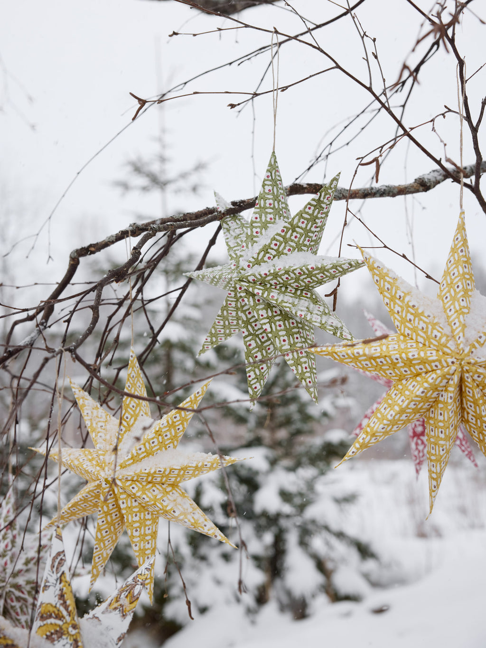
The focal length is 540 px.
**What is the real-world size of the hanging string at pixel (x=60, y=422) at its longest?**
286 millimeters

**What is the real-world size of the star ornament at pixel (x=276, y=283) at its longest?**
437 millimeters

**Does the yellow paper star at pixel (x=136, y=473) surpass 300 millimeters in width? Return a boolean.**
True

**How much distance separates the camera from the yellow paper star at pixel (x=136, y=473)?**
910 millimeters

